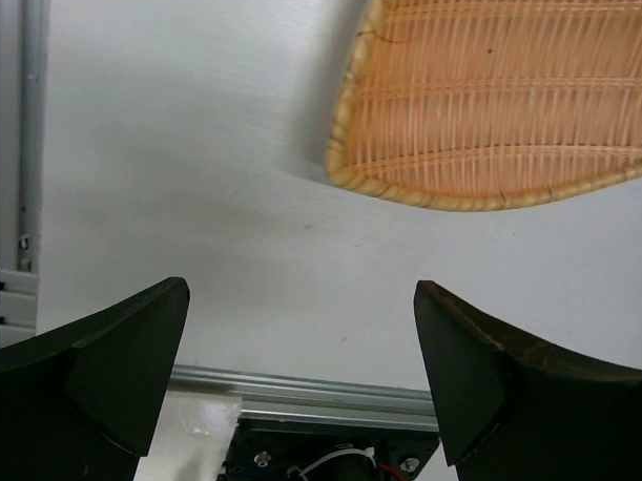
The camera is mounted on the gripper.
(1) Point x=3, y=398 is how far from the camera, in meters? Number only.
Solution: 0.061
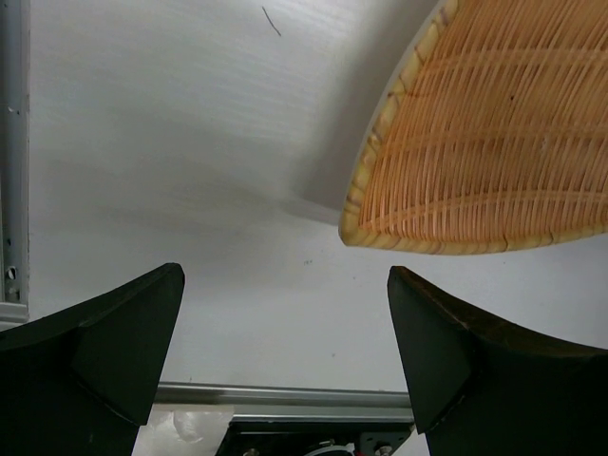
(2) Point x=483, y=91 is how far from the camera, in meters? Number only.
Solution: 0.183
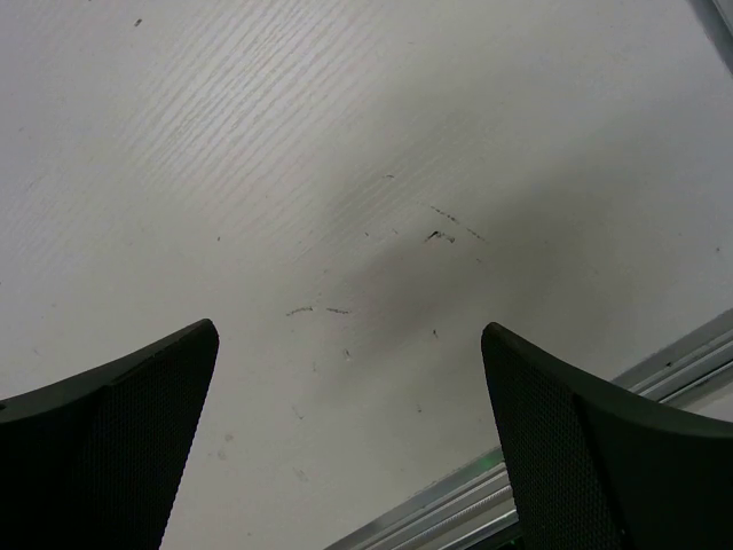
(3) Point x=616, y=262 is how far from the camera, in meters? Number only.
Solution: 0.228
